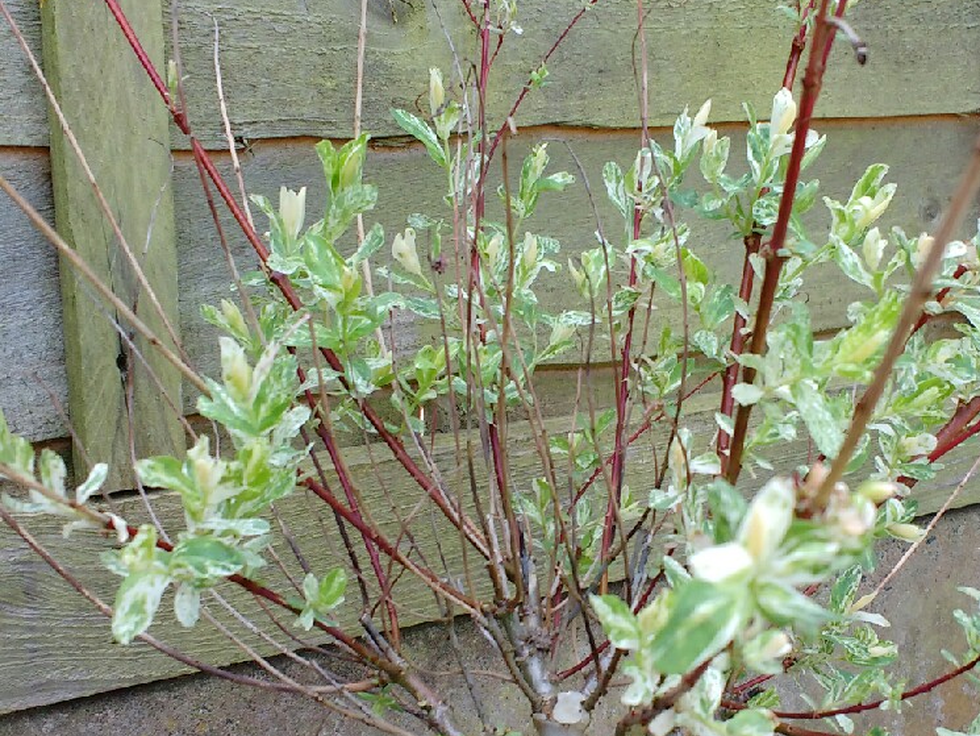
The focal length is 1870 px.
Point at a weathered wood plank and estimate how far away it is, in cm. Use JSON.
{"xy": [576, 227], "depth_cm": 99.6}
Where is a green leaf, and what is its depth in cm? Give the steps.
Position in the image: (696, 627)
Edge pixels: (658, 670), (728, 590)
Size in the image = √((728 − 658)² + (670 − 590)²) = 106 px
True size ≈ 2.8 cm
Distance = focal length × true size / size in the image = 1870 × 2.8 / 106 = 49.4 cm
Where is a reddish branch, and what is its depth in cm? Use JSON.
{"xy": [275, 275], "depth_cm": 69.3}
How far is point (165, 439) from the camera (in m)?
0.891
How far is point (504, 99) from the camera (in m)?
0.954
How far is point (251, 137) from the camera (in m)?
0.886
